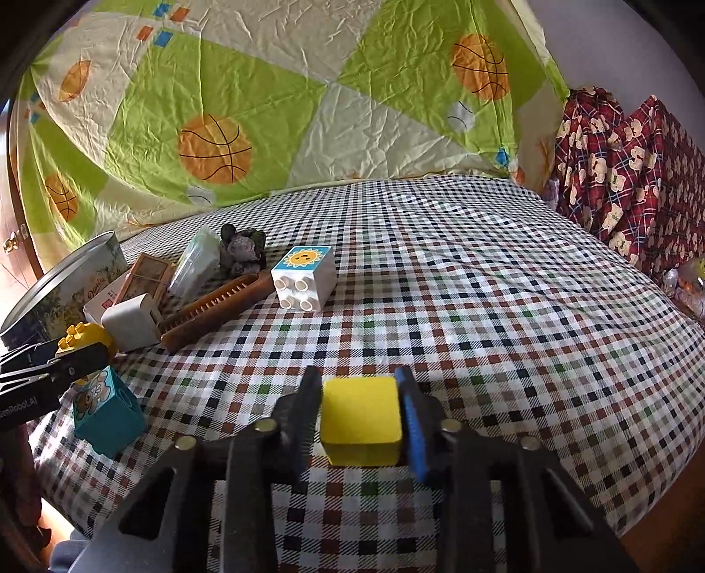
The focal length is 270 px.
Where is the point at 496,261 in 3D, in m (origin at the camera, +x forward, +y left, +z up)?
(0.218, -0.126, 0.038)

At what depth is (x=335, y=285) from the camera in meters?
0.20

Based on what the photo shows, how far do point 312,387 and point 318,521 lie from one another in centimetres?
5.4

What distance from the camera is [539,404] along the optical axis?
0.339 feet

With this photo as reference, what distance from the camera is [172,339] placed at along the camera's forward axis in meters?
0.15

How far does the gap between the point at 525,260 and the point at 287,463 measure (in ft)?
0.82

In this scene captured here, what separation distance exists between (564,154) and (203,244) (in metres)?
0.74

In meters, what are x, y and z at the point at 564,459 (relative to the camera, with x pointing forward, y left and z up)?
(0.077, -0.092, -0.068)

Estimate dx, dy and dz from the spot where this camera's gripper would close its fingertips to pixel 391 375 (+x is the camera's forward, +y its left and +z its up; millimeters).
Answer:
(4, -17, 0)

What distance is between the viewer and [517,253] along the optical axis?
0.748 feet

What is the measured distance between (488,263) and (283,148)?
417 mm

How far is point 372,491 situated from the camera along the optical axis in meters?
0.09

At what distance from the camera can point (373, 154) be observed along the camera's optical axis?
45.9 cm

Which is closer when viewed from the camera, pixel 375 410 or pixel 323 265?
pixel 375 410

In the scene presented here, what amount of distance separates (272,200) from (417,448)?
50.4 cm

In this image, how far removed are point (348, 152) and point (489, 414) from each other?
1.605 ft

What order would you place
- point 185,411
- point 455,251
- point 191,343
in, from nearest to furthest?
point 185,411 < point 191,343 < point 455,251

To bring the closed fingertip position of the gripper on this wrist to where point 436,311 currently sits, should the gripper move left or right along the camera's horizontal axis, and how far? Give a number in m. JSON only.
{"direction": "right", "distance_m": 0.051}

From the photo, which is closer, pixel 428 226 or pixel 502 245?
pixel 502 245

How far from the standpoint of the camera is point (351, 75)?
14.10 inches

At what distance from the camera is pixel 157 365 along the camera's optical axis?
14.7cm

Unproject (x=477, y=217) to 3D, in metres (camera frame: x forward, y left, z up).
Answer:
(0.309, -0.155, 0.110)

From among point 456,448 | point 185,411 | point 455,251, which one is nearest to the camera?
point 456,448

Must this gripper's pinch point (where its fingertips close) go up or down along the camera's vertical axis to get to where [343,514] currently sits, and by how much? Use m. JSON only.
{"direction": "down", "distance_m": 0.042}

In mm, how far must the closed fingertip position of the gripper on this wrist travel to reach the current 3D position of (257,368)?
58

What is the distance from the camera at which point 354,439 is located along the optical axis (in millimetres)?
83

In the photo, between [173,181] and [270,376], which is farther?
[173,181]
